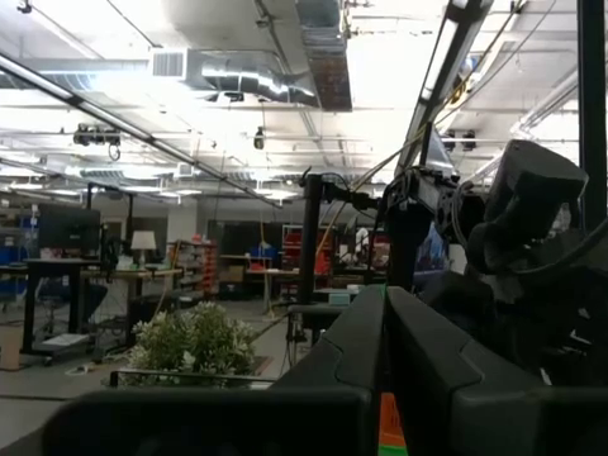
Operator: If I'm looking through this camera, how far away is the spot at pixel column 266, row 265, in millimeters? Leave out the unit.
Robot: 5249
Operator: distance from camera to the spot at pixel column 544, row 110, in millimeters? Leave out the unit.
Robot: 3486
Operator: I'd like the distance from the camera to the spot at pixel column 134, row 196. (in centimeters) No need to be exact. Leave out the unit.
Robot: 533
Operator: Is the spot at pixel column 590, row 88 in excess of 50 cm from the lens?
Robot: yes
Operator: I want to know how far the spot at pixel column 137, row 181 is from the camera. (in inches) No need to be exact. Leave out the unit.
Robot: 210
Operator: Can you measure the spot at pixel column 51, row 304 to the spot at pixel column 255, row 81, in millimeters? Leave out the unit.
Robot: 2890
